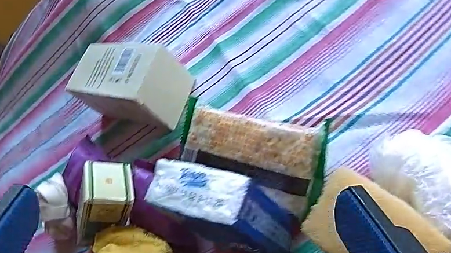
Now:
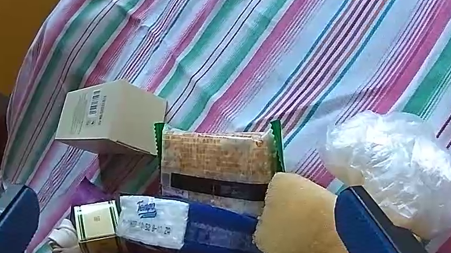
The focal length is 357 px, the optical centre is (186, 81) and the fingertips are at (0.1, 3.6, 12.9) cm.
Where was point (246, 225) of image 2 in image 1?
[279, 215]
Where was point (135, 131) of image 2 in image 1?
[161, 99]
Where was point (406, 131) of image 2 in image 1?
out of view
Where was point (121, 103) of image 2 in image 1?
[154, 67]
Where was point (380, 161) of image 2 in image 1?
[432, 174]
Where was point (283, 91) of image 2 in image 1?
[326, 95]
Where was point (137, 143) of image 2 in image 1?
[160, 112]
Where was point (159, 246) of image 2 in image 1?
[203, 218]
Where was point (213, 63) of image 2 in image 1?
[255, 53]
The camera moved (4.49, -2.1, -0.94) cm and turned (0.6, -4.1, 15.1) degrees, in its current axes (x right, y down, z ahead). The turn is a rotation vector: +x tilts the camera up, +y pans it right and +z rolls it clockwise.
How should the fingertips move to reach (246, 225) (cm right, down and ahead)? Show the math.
Match in image 1: (279, 215)
Lens distortion: significant, but it mostly cancels in the depth
Corrected for the turn = (279, 215) rotated by (-0.6, 4.1, -15.1) degrees = (340, 190)
Shift in x = 340 − 246 = 94 px
Pixels from centre = 340 − 186 = 154 px
Depth = (focal length × move right − pixels from centre × move ahead) ÷ shift = (357 × 4.49 − 154 × (-0.94)) ÷ 94 = (1602.93 − (-144.76)) ÷ 94 = 1747.69 ÷ 94 = 18.6 cm
Right of the camera ≈ 3.3 cm
Down from the camera ≈ 8.0 cm
From the fingertips = (right, down, depth) − fingertips = (3.3, 8.0, 18.6) − (0.1, 3.6, 12.9) = (3.2, 4.4, 5.7) cm
If I closed now, would that point be between the fingertips? no
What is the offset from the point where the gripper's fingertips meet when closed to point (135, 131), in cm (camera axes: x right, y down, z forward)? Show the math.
Match in image 1: (161, 99)
Lens distortion: small
Corrected for the turn = (161, 99) rotated by (-0.6, 4.1, -15.1) degrees = (192, 105)
Shift in x = 192 − 135 = 57 px
Pixels from centre = 192 − 186 = 6 px
Depth = (focal length × move right − pixels from centre × move ahead) ÷ shift = (357 × 4.49 − 6 × (-0.94)) ÷ 57 = (1602.93 − (-5.64)) ÷ 57 = 1608.57 ÷ 57 = 28.2 cm
Right of the camera = (x − centre x) × depth ÷ focal length = (135 − 186) × 28.2 ÷ 357 = -4.0 cm
Down from the camera = (y − centre y) × depth ÷ focal length = (131 − 81) × 28.2 ÷ 357 = 3.9 cm
From the fingertips = (right, down, depth) − fingertips = (-4.0, 3.9, 28.2) − (0.1, 3.6, 12.9) = (-4.1, 0.3, 15.3) cm
If I closed now, would that point be between the fingertips? no
